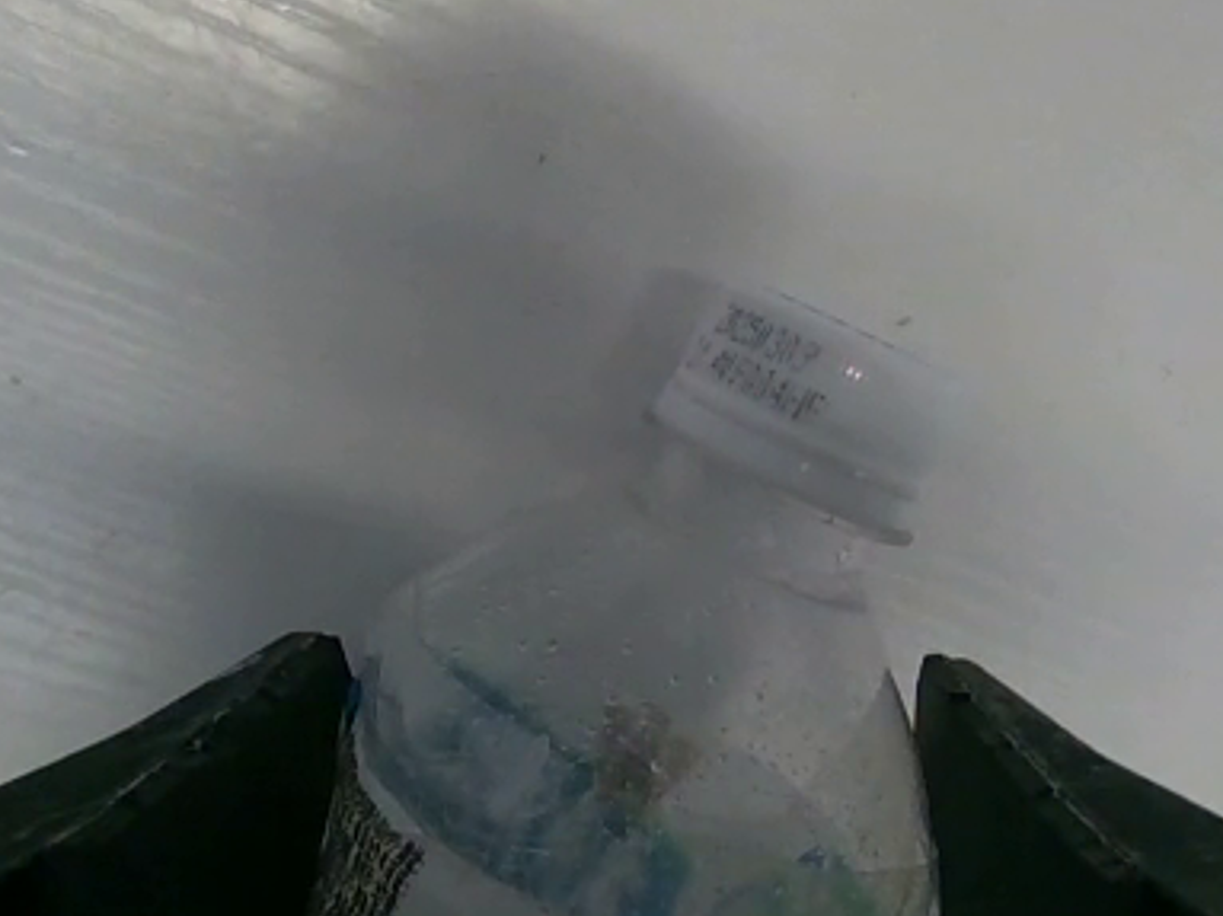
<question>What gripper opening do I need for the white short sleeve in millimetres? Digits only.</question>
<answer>can't see any white short sleeve</answer>
